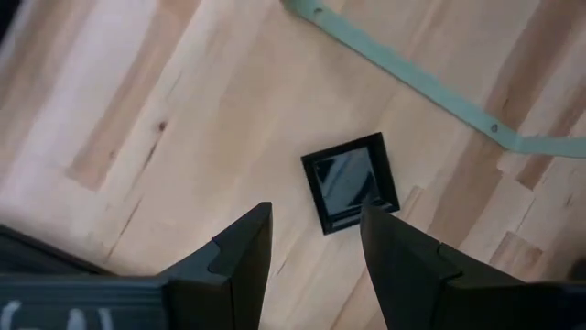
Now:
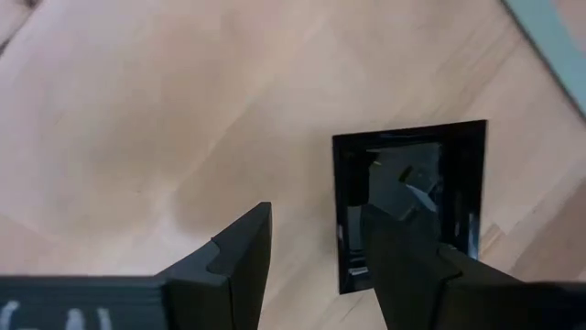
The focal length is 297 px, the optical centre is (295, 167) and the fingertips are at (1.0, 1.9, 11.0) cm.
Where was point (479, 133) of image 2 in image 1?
[382, 137]
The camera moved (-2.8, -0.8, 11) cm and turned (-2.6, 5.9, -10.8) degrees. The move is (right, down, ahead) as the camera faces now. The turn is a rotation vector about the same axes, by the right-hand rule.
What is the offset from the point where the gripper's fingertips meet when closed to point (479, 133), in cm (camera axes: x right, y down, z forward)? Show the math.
In image 1: (382, 137)
Lens distortion: small
Without the rotation = (382, 137) rotated by (2.6, -5.9, 10.8) degrees = (355, 138)
Parallax in x = 355 - 479 = -124 px
Pixels from centre = 355 - 295 = 60 px
Depth = (focal length × move right - pixels from centre × move ahead) / parallax = (297 × (-2.8) - 60 × 11) / (-124) = (-831.6 - 660) / (-124) = -1491.6 / (-124) = 12.0 cm
Right of the camera = (x - centre x) × depth / focal length = (479 - 295) × 12.0 / 297 = 7.4 cm
Down from the camera = (y - centre y) × depth / focal length = (133 - 167) × 12.0 / 297 = -1.4 cm
From the fingertips = (right, down, depth) - fingertips = (7.4, -1.4, 12.0) - (1.0, 1.9, 11.0) = (6.4, -3.3, 1.0) cm
Would closing now pinch that exact spot? no
